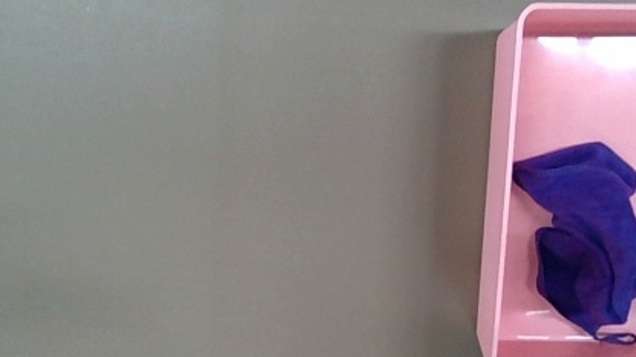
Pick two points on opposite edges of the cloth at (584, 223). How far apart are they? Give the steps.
Physical size: about 16.3 cm
Edge pixels: (567, 148), (608, 324)
Size in pixels = sqrt((608 - 567)^2 + (324 - 148)^2) = 181 px
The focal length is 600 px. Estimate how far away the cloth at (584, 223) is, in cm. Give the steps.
Depth = focal length * physical size / size in pixels = 600 * 16.3 / 181 = 54.0 cm
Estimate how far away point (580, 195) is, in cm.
51.2
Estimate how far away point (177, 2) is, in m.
0.533
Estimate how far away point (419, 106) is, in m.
0.550
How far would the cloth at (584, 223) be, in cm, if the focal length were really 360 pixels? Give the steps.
Depth = focal length * physical size / size in pixels = 360 * 16.3 / 181 = 32.4 cm
